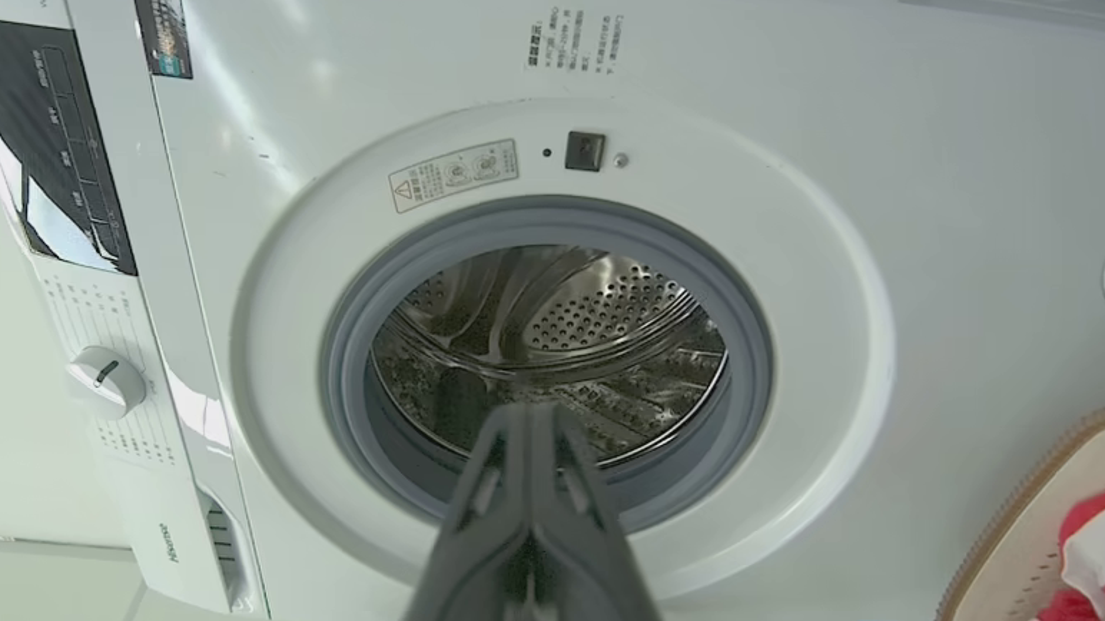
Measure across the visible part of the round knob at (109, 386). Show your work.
Actual size ≈ 5.2 cm
Opposite edges: (79, 356), (132, 408)
Size in the image = √((132 − 79)² + (408 − 356)²) = 74 px
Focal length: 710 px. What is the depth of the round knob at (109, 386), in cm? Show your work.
Depth = focal length × actual size ÷ size in the image = 710 × 5.2 ÷ 74 = 49.9 cm
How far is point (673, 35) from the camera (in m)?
0.361
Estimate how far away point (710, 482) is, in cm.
59.3
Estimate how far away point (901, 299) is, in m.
0.457
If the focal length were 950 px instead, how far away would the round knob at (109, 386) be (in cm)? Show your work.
Depth = focal length × actual size ÷ size in the image = 950 × 5.2 ÷ 74 = 66.8 cm
